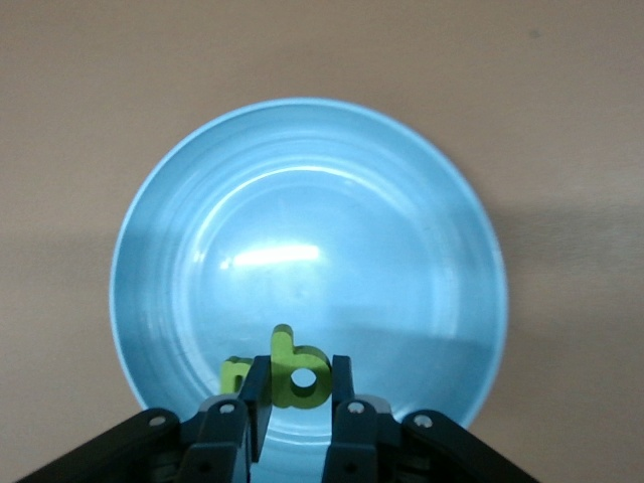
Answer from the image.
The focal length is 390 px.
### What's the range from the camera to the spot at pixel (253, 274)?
21.8cm

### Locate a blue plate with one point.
(190, 252)

